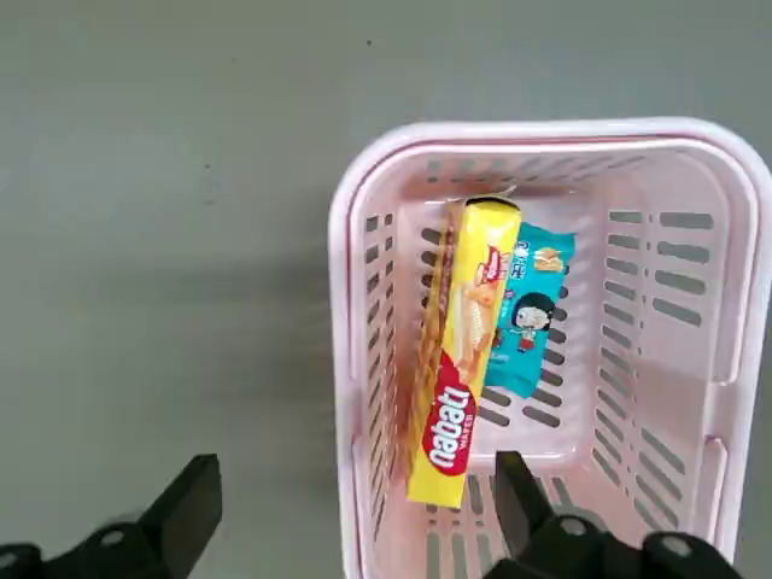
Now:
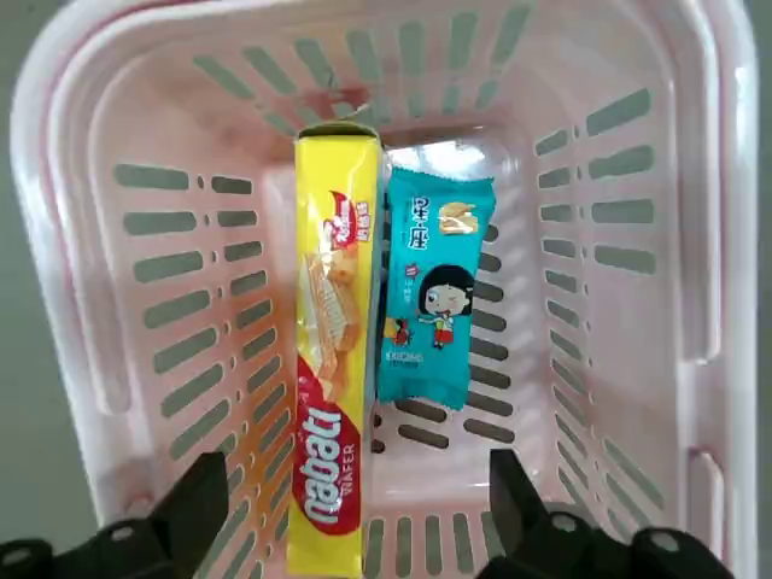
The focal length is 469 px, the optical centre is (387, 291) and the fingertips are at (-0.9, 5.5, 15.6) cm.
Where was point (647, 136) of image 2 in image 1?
[706, 243]
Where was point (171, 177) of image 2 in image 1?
[376, 221]
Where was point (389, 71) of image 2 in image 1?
[537, 169]
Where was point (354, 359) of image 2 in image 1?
[482, 357]
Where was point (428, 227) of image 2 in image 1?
[526, 264]
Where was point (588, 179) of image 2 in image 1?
[655, 252]
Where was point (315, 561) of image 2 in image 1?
[429, 492]
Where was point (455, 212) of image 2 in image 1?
[547, 255]
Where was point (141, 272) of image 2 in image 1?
[367, 288]
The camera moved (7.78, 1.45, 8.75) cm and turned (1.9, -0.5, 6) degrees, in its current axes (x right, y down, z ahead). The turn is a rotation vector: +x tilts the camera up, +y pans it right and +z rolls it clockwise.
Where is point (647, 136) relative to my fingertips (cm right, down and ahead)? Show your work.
Match in image 1: (706, 243)
Lens distortion: small
Corrected for the turn = (706, 243) rotated by (-1.9, 0.5, -6) degrees = (705, 225)
Disparity in y = 225 − 136 = 89 px
Pixels from centre = 225 − 291 = -66 px
Depth = (focal length × move down − pixels from centre × move ahead) / disparity = (469 × 1.45 − (-66) × 8.75) / 89 = (680.05 − (-577.5)) / 89 = 1257.55 / 89 = 14.1 cm
Right of the camera = (x − centre x) × depth / focal length = (647 − 387) × 14.1 / 469 = 7.8 cm
Down from the camera = (y − centre y) × depth / focal length = (136 − 291) × 14.1 / 469 = -4.7 cm
Offset = (right, down, depth) − fingertips = (7.8, -4.7, 14.1) − (-0.9, 5.5, 15.6) = (8.7, -10.2, -1.5) cm
Between the fingers? no
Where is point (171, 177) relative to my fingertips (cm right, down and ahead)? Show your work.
Match in image 1: (376, 221)
Lens distortion: small
Corrected for the turn = (376, 221) rotated by (-1.9, 0.5, -6) degrees = (374, 238)
Disparity in x = 374 − 171 = 203 px
Pixels from centre = 374 − 387 = -13 px
Depth = (focal length × move right − pixels from centre × move ahead) / disparity = (469 × 7.78 − (-13) × 8.75) / 203 = (3648.82 − (-113.75)) / 203 = 3762.57 / 203 = 18.5 cm
Right of the camera = (x − centre x) × depth / focal length = (171 − 387) × 18.5 / 469 = -8.5 cm
Down from the camera = (y − centre y) × depth / focal length = (177 − 291) × 18.5 / 469 = -4.5 cm
Offset = (right, down, depth) − fingertips = (-8.5, -4.5, 18.5) − (-0.9, 5.5, 15.6) = (-7.6, -10.0, 2.9) cm
Between the fingers? no
